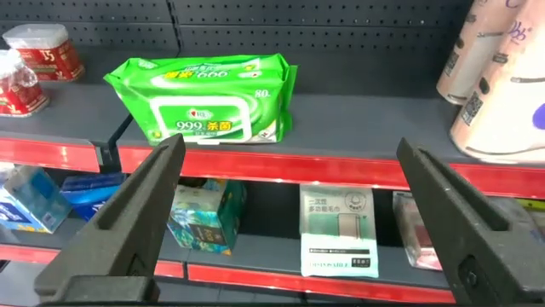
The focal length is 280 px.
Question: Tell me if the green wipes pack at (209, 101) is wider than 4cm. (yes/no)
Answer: yes

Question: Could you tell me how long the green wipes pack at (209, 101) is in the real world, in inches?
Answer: around 7.7in

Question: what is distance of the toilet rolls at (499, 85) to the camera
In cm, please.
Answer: 28.8cm or so.

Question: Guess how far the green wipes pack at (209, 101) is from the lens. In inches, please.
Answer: Somewhere near 12.2in.

